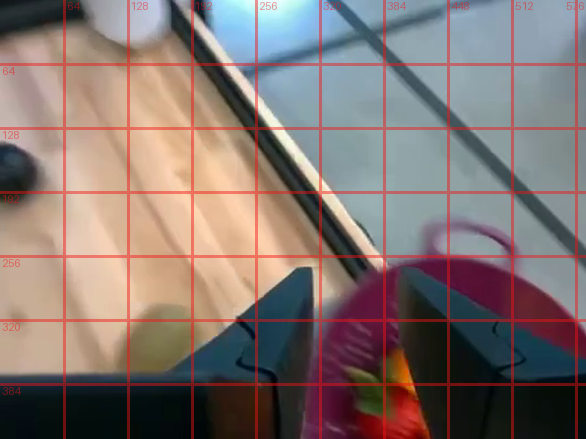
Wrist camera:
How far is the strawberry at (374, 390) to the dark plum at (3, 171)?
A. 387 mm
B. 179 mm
A

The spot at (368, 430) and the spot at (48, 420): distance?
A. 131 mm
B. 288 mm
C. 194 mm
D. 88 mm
C

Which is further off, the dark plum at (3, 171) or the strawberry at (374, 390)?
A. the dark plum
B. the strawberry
A

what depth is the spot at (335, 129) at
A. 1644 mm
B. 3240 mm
A

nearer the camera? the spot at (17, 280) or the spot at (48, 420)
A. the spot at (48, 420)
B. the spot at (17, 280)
A

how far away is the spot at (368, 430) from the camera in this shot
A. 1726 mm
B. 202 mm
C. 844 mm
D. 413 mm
B

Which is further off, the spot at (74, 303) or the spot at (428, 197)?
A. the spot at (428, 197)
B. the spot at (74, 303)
A

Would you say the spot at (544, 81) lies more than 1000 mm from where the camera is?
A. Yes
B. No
A

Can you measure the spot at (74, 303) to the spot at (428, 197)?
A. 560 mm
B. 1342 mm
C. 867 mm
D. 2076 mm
B

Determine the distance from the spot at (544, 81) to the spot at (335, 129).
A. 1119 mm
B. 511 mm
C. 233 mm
A

